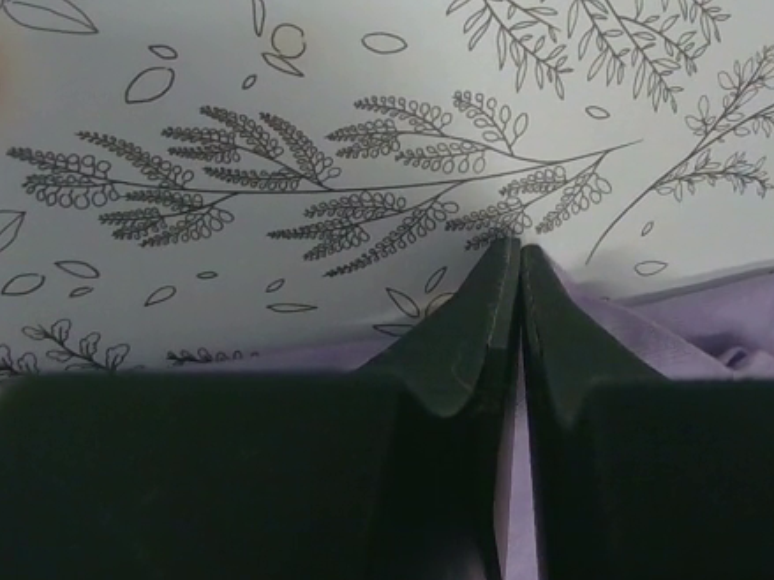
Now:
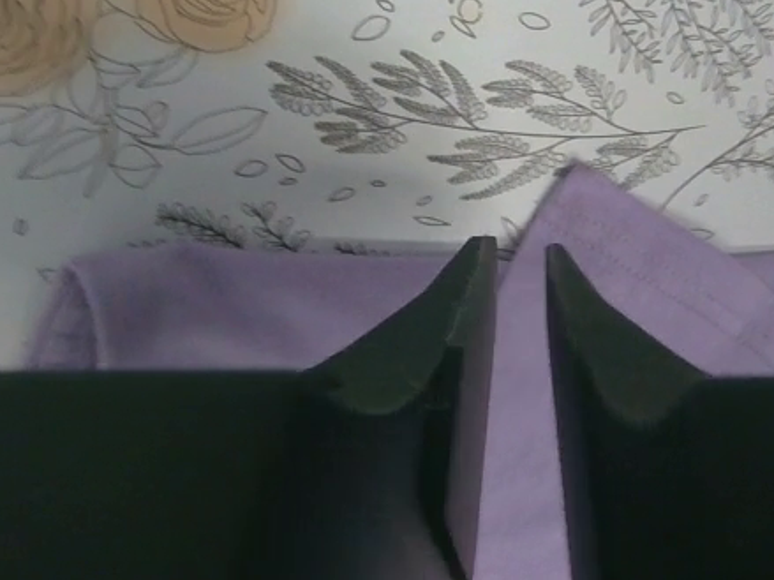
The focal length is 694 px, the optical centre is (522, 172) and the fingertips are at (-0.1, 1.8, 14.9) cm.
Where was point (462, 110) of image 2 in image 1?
[305, 170]
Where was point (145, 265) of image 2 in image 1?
out of view
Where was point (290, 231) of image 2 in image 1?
[99, 349]
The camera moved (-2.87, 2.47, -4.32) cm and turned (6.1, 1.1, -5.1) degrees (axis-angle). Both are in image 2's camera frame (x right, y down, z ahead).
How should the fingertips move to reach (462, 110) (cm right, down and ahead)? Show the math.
Match in image 1: (305, 170)
Lens distortion: small
With the camera's turn undone = (305, 170) rotated by (-6.1, -1.1, 5.1) degrees = (287, 224)
Disparity in x = 287 - 462 = -175 px
Pixels from centre = 287 - 522 = -235 px
Depth = (focal length × move right - pixels from centre × move ahead) / disparity = (694 × (-2.87) - (-235) × (-4.32)) / (-175) = (-1991.78 - 1015.2) / (-175) = -3006.98 / (-175) = 17.2 cm
Right of the camera = (x - centre x) × depth / focal length = (462 - 522) × 17.2 / 694 = -1.5 cm
Down from the camera = (y - centre y) × depth / focal length = (110 - 172) × 17.2 / 694 = -1.5 cm
From the fingertips = (right, down, depth) - fingertips = (-1.5, -1.5, 17.2) - (-0.1, 1.8, 14.9) = (-1.4, -3.3, 2.3) cm
If I closed now, would that point be between the fingertips? no
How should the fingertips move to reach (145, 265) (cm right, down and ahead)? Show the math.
Match in image 1: out of view, so can't triangulate
Depth by eye ≈ 14.3 cm
Right of the camera = (x - centre x) × depth / focal length = (145 - 522) × 14.3 / 694 = -7.8 cm
Down from the camera = (y - centre y) × depth / focal length = (265 - 172) × 14.3 / 694 = 1.9 cm
From the fingertips = (right, down, depth) - fingertips = (-7.8, 1.9, 14.3) - (-0.1, 1.8, 14.9) = (-7.7, 0.1, -0.6) cm
If I closed now, would that point be between the fingertips? no
